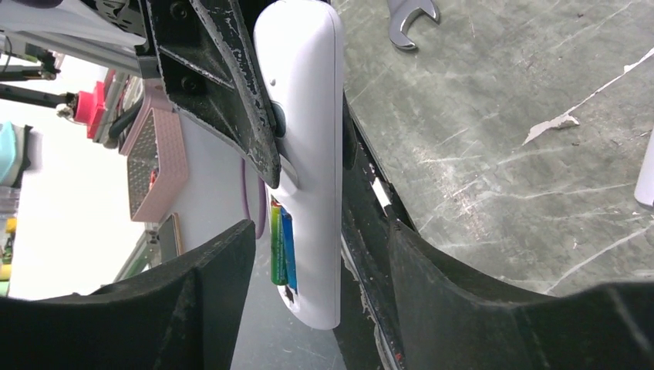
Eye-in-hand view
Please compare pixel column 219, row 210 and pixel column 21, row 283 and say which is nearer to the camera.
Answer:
Pixel column 219, row 210.
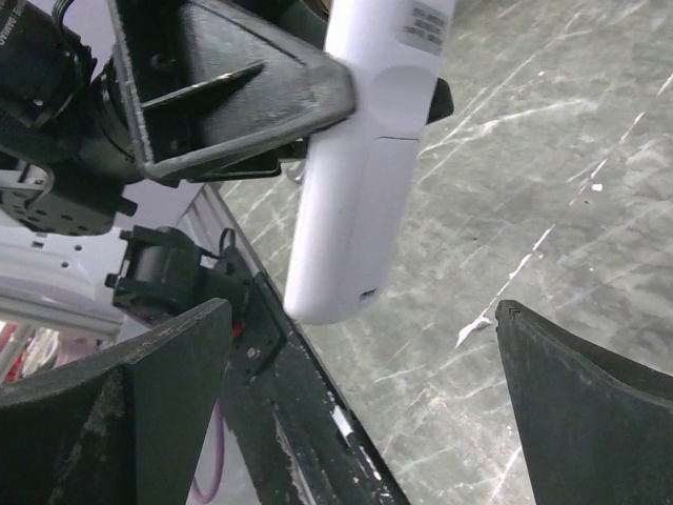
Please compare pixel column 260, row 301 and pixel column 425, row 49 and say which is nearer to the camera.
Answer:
Pixel column 425, row 49.
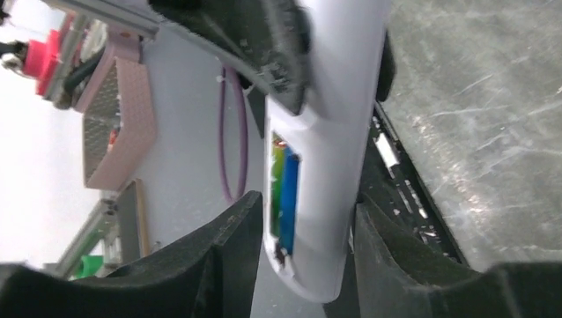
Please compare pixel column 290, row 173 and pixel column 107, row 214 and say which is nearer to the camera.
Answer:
Pixel column 290, row 173.
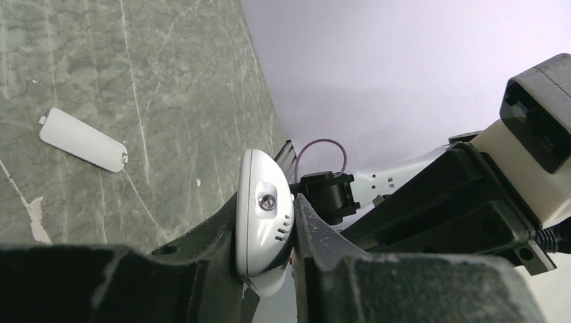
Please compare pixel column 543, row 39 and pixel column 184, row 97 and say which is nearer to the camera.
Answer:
Pixel column 184, row 97.
